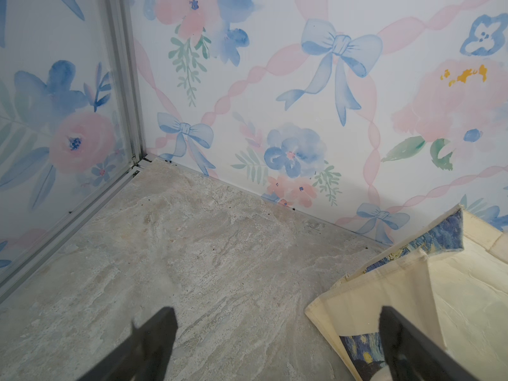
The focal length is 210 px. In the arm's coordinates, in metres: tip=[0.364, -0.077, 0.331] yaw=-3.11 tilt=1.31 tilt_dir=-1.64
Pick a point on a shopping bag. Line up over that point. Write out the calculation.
Shopping bag: at (473, 313)
Spot straight below the gripper: below the image
Gap right in the image ≈ 0.404 m
Gap up in the image ≈ 0.097 m
Image right, in the arm's axes = (cos(yaw), sin(yaw)) = (cos(-3.11), sin(-3.11)) = (-1.000, -0.032)
Image up, in the arm's axes = (-sin(yaw), cos(yaw)) = (0.032, -1.000)
Move = gap right * image right + gap up * image up = 0.404 * (-1.000, -0.032) + 0.097 * (0.032, -1.000) = (-0.401, -0.110) m
Target = tip + move = (0.364, -0.077) + (-0.401, -0.110) = (-0.037, -0.187) m
Distance to move = sqrt((-0.401)^2 + (-0.110)^2) = 0.416 m
Lined up already (within 0.02 m)? 0.416 >= 0.02, so no
